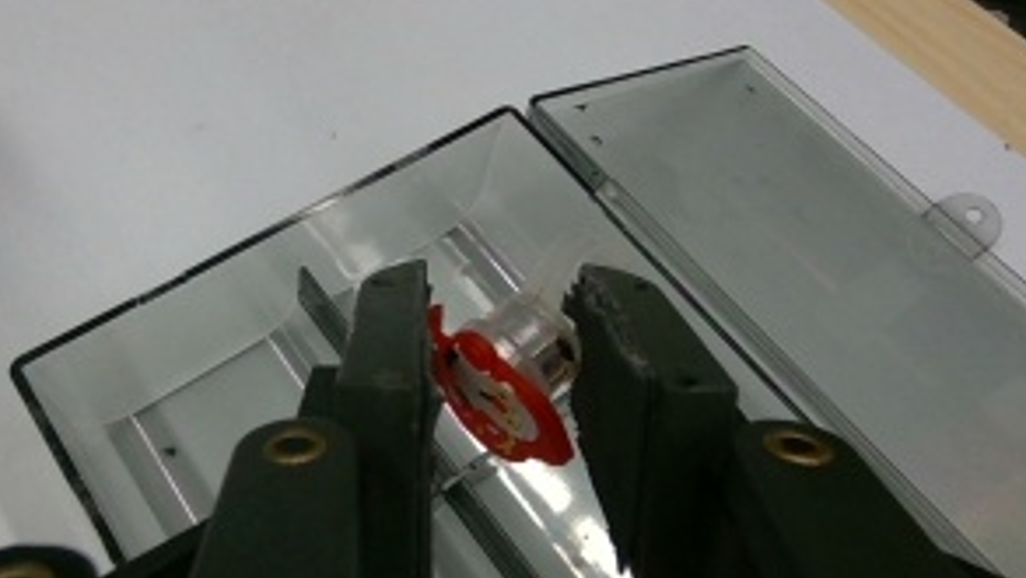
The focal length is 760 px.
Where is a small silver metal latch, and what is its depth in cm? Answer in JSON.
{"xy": [964, 215], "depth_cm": 24.8}
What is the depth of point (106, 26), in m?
0.240
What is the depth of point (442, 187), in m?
0.193
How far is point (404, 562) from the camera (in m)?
0.077
